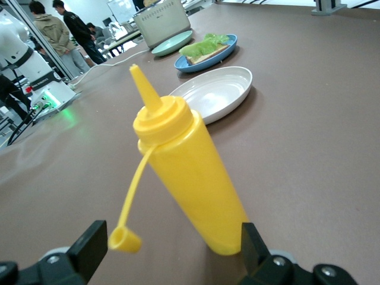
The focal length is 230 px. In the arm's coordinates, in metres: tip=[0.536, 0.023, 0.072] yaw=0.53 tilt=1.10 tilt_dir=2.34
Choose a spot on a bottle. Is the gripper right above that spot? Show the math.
Bottle: pixel (190, 177)
Going straight down, the gripper lands at: (215, 271)
Gap right in the image ≈ 0.027 m, after correcting for the viewing angle (in raw pixels, the point is left of the landing spot)
Gap up in the image ≈ 0.010 m
Image right, in the arm's axes = (cos(yaw), sin(yaw)) = (cos(0.53), sin(0.53)) = (0.863, 0.506)
Image up, in the arm's axes = (-sin(yaw), cos(yaw)) = (-0.506, 0.863)
Move = gap right × image right + gap up × image up = 0.027 × (0.863, 0.506) + 0.010 × (-0.506, 0.863) = (0.018, 0.022) m
New position = tip + move = (0.536, 0.023) + (0.018, 0.022) = (0.554, 0.045) m
Length of the move = √(0.018² + 0.022²) = 0.028 m
Lined up (within 0.02 m)? 0.028 ≥ 0.02, so no
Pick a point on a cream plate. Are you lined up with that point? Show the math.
Cream plate: pixel (210, 94)
Going straight down, the gripper lands at: (215, 271)
Gap right in the image ≈ 0.027 m, after correcting for the viewing angle (in raw pixels, the point is left of the landing spot)
Gap up in the image ≈ 0.346 m
Image right, in the arm's axes = (cos(yaw), sin(yaw)) = (cos(0.53), sin(0.53)) = (0.863, 0.506)
Image up, in the arm's axes = (-sin(yaw), cos(yaw)) = (-0.506, 0.863)
Move = gap right × image right + gap up × image up = 0.027 × (0.863, 0.506) + 0.346 × (-0.506, 0.863) = (-0.152, 0.312) m
New position = tip + move = (0.536, 0.023) + (-0.152, 0.312) = (0.384, 0.335) m
Length of the move = √((-0.152)² + 0.312²) = 0.347 m
Lined up (within 0.02 m)? 0.347 ≥ 0.02, so no
